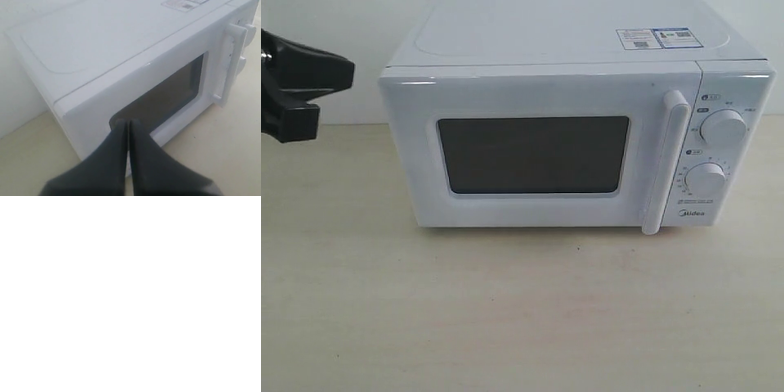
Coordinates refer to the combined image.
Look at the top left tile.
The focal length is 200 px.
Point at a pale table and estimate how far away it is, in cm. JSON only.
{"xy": [228, 155], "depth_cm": 44.5}
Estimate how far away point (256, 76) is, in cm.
61.2
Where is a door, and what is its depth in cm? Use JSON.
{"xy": [134, 87], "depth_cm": 29.6}
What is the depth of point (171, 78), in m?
0.364
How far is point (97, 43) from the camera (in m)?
0.346
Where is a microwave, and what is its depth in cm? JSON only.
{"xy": [102, 45], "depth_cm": 33.9}
